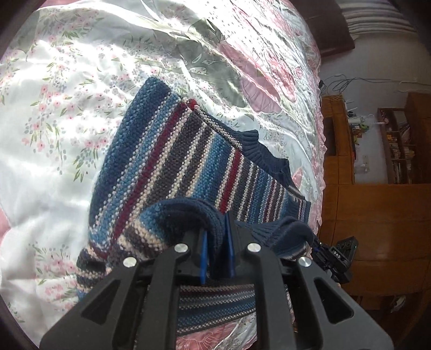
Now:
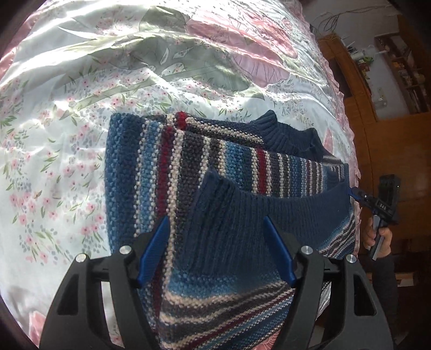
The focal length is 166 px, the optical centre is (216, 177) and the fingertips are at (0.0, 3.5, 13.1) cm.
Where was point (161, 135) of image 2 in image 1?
[177, 105]
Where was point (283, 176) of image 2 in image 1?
[250, 179]
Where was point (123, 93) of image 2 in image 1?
[160, 68]
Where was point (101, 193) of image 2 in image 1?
[115, 125]
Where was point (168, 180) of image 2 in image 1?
[169, 136]
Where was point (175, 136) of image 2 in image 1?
[185, 110]
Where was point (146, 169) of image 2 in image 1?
[158, 121]
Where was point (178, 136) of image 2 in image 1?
[187, 111]
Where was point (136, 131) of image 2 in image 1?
[163, 94]
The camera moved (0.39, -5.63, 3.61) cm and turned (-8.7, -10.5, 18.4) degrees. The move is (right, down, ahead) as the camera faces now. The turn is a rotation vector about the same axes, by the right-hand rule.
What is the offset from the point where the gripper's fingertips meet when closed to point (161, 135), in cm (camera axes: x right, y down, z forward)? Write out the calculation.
Same point in image 1: (177, 105)
Lens distortion: small
With the camera's turn undone = (177, 105) rotated by (8.7, 10.5, -18.4) degrees = (181, 89)
Parallax in y = 89 - 135 = -46 px
Pixels from centre = 89 - 177 = -88 px
Depth = (focal length * move down - pixels from centre * move ahead) / parallax = (166 * (-5.63) - (-88) * 3.61) / (-46) = (-934.58 - (-317.68)) / (-46) = -616.9 / (-46) = 13.4 cm
Right of the camera ~ -4.7 cm
Down from the camera ~ -3.6 cm
From the fingertips = (right, down, depth) - fingertips = (-4.7, -3.6, 13.4) - (0.0, 3.5, 13.1) = (-4.7, -7.1, 0.3) cm
Between the fingers? no
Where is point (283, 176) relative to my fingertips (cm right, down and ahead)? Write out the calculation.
Same point in image 1: (250, 179)
Lens distortion: small
With the camera's turn undone = (250, 179) rotated by (8.7, 10.5, -18.4) degrees = (278, 137)
Parallax in y = 137 - 176 = -39 px
Pixels from centre = 137 - 177 = -40 px
Depth = (focal length * move down - pixels from centre * move ahead) / parallax = (166 * (-5.63) - (-40) * 3.61) / (-39) = (-934.58 - (-144.4)) / (-39) = -790.18 / (-39) = 20.3 cm
Right of the camera ~ 8.7 cm
Down from the camera ~ -0.1 cm
From the fingertips = (right, down, depth) - fingertips = (8.7, -0.1, 20.3) - (0.0, 3.5, 13.1) = (8.7, -3.6, 7.2) cm
Between the fingers? no
